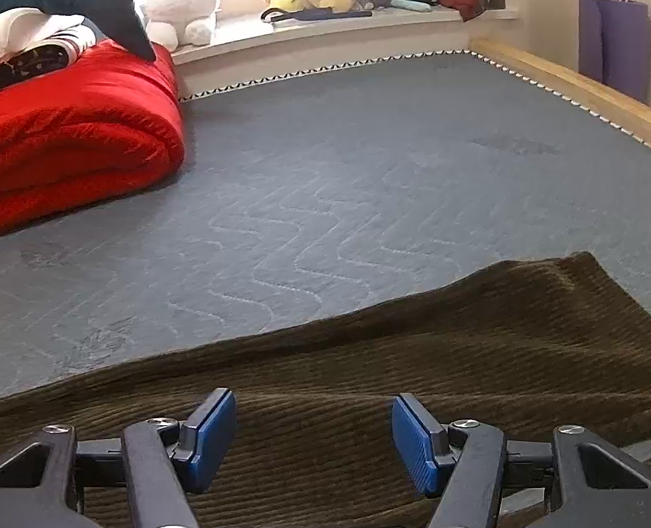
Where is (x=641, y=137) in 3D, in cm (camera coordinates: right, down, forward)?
(57.9, -23.9, 70.9)

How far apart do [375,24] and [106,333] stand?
1.141 m

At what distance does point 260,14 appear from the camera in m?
1.562

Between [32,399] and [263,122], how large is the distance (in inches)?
29.92

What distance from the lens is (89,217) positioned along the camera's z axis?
778 mm

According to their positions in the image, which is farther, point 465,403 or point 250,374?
point 250,374

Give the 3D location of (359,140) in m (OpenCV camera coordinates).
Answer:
(0.061, -0.224, 0.836)

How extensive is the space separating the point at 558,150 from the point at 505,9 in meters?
0.840

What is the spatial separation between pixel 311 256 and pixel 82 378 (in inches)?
11.66

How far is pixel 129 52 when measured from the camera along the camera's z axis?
2.800 feet

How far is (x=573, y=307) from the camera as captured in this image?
16.25 inches

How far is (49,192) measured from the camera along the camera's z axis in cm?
77.4

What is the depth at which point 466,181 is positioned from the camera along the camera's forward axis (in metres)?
0.660

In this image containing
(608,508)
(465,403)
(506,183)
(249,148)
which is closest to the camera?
(608,508)

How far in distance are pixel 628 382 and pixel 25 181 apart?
3.098ft

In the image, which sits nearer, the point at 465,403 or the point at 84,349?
the point at 465,403

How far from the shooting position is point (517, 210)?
582mm

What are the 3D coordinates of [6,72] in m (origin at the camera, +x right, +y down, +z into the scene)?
(-0.603, -0.376, 0.702)

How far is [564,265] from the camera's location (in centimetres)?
45.4

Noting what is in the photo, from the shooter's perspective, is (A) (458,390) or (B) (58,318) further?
(B) (58,318)

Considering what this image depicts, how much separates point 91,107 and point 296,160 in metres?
0.366

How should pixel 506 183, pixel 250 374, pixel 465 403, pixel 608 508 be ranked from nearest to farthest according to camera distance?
1. pixel 608 508
2. pixel 465 403
3. pixel 250 374
4. pixel 506 183

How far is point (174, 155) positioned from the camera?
31.74 inches
